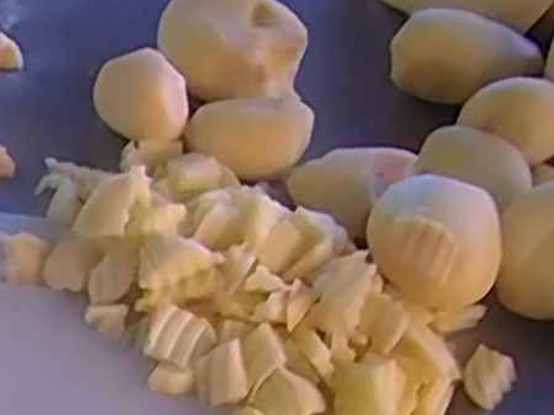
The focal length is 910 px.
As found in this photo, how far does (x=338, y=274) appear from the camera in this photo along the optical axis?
0.410 metres

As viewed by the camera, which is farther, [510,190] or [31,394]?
[510,190]

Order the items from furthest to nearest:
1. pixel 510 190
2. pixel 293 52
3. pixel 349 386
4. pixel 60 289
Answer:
pixel 293 52 → pixel 510 190 → pixel 60 289 → pixel 349 386

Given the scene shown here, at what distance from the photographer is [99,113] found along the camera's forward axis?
51.7 centimetres

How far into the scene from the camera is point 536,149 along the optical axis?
1.644ft

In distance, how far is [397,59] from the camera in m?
0.573

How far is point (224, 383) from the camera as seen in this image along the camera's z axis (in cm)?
38.6

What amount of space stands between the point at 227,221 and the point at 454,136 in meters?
0.150

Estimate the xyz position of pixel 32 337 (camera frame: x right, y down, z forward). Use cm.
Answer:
(-11.1, 5.8, 40.6)

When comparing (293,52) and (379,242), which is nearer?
(379,242)

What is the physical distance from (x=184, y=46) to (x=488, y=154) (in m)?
0.188

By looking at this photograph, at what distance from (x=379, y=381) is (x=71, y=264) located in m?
0.154

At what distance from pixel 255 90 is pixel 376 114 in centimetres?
9.9

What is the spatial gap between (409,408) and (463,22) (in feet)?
0.891

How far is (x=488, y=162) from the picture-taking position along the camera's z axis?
487 millimetres

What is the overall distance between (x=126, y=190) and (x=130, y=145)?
0.078m

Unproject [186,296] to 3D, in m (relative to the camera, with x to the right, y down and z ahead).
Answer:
(-0.040, 0.040, 0.407)

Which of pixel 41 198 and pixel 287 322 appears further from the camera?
pixel 41 198

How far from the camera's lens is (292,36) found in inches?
20.77

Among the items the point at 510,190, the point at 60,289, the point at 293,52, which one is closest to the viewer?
the point at 60,289

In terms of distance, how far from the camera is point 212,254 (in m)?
0.408

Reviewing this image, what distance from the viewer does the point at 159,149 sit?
0.493 metres

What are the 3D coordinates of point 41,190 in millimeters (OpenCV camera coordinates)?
(-126, -9, 482)
